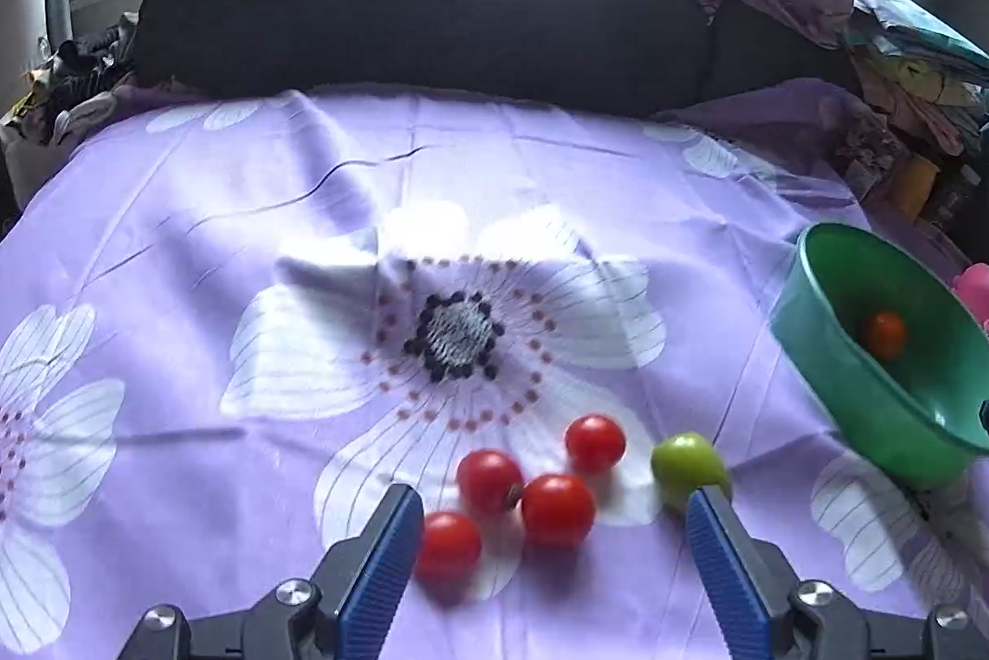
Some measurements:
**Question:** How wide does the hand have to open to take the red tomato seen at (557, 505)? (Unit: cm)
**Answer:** roughly 3.0 cm

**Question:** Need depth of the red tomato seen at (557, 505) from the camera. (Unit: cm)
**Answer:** roughly 19.1 cm

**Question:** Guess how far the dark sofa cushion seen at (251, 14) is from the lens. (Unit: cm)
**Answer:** roughly 37.5 cm

